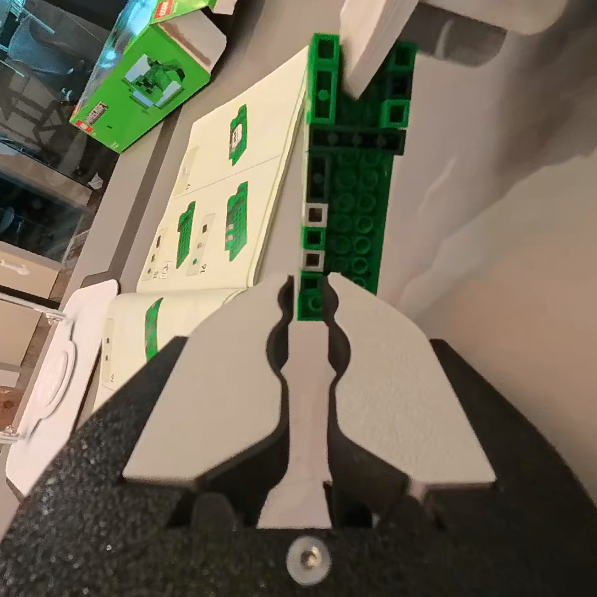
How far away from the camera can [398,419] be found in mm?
73

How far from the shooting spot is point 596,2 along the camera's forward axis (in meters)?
0.15

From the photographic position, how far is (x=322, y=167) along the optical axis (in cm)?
12.5

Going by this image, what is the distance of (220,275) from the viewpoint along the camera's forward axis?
0.27 meters

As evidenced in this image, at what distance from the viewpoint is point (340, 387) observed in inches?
3.22

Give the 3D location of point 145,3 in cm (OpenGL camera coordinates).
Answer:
(-17.3, 33.4, -42.8)

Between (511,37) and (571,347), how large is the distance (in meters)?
0.15

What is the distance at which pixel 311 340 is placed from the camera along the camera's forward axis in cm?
19.1

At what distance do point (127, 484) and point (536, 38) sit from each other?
0.22 metres

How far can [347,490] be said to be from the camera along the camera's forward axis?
3.15 inches

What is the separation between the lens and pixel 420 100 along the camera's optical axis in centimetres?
19.9

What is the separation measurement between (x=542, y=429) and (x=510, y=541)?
0.247ft

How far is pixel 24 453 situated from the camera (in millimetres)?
405

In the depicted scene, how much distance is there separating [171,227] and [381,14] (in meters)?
0.29

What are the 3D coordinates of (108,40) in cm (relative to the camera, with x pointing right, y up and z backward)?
(-28.7, 39.0, -57.2)

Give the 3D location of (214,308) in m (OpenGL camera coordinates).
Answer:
(-0.052, -0.007, -0.230)

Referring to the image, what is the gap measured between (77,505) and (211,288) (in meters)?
0.21
